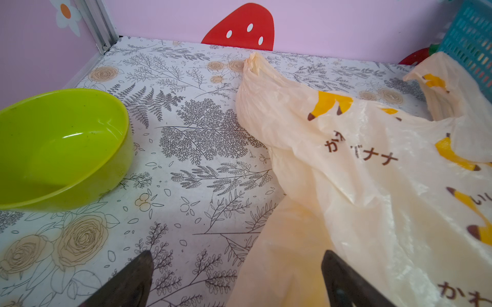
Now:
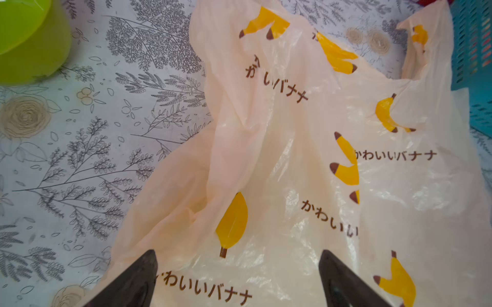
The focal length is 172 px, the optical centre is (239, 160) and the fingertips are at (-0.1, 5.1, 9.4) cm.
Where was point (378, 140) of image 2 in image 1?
[465, 182]
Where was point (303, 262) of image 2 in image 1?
out of view
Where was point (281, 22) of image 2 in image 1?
[344, 99]
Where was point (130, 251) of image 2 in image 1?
out of view
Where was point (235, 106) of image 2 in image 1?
[336, 183]
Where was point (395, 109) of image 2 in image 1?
[458, 146]
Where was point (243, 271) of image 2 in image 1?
out of view
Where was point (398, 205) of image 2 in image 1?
out of view
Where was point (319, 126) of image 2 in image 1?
[425, 185]
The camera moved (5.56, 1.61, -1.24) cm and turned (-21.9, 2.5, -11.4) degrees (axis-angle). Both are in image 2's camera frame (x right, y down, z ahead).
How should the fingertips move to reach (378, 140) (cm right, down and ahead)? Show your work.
Match in image 1: (465, 182)
Lens distortion: small
Without the rotation = (465, 182) rotated by (21.9, -2.5, 11.4) degrees = (439, 157)
Shift in x = 439 - 378 = 61 px
Pixels from centre = 439 - 239 = 200 px
Depth = (focal length * move right - pixels from centre * move ahead) / shift = (172 * 5.56 - 200 * (-1.24)) / 61 = (956.32 - (-248)) / 61 = 1204.32 / 61 = 19.7 cm
Right of the camera ~ 16.1 cm
Down from the camera ~ -2.2 cm
Offset = (right, down, depth) - fingertips = (16.1, -2.2, 19.7) - (-0.1, 5.1, 9.4) = (16.2, -7.3, 10.3) cm
Would the fingertips close on that exact spot? no
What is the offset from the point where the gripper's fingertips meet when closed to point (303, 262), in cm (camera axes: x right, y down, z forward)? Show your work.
Match in image 1: out of view, so can't triangulate
Estimated depth ~ 14.6 cm
Right of the camera ~ 5.5 cm
Down from the camera ~ 8.1 cm
Offset = (right, down, depth) - fingertips = (5.5, 8.1, 14.6) - (-0.1, 5.1, 9.4) = (5.6, 3.0, 5.2) cm
Would the fingertips close on that exact spot? no
